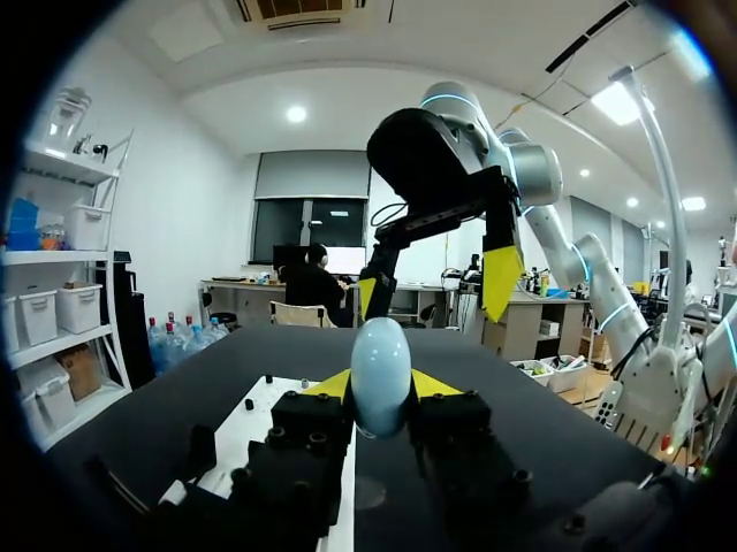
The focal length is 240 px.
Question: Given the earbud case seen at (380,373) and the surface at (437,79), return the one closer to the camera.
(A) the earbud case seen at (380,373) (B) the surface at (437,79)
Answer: A

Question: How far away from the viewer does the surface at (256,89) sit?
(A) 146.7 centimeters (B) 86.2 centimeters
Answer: A

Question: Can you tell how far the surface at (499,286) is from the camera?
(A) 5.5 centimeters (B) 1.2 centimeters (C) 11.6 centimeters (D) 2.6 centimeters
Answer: C

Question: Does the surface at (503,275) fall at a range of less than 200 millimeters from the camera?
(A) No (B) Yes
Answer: B

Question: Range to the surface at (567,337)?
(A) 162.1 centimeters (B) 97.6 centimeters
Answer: A

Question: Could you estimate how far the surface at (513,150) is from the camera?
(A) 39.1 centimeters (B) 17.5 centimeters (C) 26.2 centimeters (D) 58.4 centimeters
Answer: C

